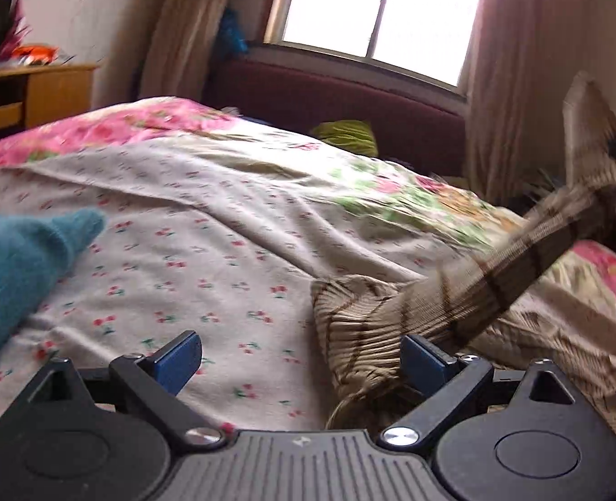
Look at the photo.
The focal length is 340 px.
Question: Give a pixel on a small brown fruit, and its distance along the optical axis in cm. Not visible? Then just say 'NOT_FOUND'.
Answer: NOT_FOUND

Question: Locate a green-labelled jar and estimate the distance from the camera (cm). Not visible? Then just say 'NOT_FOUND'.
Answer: NOT_FOUND

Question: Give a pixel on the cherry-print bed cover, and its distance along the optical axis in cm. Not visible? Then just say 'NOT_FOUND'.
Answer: [217, 233], 31.0 cm

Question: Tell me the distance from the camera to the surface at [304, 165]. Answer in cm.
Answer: 73.9 cm

